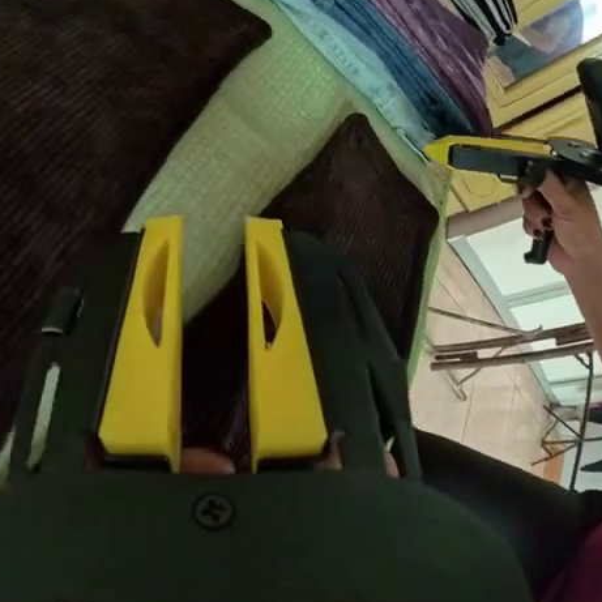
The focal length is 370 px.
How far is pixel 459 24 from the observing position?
1.893 feet

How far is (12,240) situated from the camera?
0.653ft

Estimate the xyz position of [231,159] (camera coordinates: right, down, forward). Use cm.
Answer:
(-6.5, -13.8, 34.0)

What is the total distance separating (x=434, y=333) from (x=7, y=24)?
1.942 m

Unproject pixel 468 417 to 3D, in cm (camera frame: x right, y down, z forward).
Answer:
(102.7, 71.6, 213.6)

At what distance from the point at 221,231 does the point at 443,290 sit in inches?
79.61

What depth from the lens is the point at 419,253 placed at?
50.6 cm

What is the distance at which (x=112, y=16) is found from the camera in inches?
10.30

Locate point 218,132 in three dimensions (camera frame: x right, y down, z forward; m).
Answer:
(-0.078, -0.167, 0.334)

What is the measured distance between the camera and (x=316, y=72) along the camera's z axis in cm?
45.9

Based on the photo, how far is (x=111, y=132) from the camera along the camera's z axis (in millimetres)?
256

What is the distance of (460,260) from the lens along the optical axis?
7.641ft

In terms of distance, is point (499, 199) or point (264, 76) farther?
point (499, 199)

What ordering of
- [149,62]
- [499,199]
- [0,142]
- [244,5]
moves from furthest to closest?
[499,199] → [244,5] → [149,62] → [0,142]

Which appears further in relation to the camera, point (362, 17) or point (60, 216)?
point (362, 17)

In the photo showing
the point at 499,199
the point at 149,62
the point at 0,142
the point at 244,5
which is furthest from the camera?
the point at 499,199

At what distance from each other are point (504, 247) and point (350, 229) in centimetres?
203.9

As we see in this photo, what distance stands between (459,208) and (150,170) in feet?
7.033

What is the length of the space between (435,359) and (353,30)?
161.9 cm

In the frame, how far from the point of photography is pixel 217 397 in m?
0.294

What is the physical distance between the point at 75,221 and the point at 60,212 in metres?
0.013

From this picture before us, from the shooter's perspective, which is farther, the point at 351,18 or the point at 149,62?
the point at 351,18

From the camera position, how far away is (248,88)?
1.212 ft
